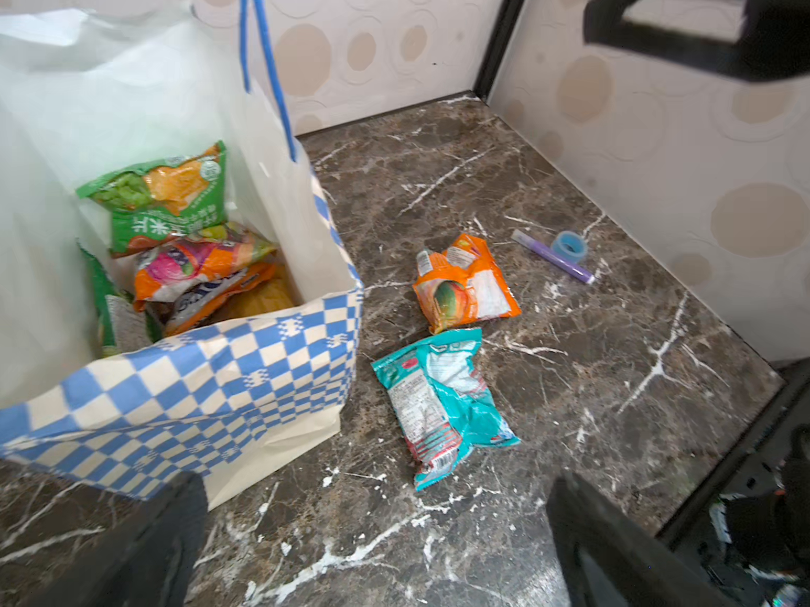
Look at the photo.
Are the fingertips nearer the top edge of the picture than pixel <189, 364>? No.
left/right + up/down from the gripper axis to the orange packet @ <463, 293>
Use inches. Right 4.2 inches / down 4.3 inches.
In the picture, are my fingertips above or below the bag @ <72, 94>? Below.
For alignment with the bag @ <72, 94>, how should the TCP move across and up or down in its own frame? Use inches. Left 9.5 inches / up 3.6 inches.
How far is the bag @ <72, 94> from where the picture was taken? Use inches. Roughly 11.0 inches.
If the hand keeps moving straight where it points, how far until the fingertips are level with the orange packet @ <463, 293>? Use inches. Roughly 12.6 inches.
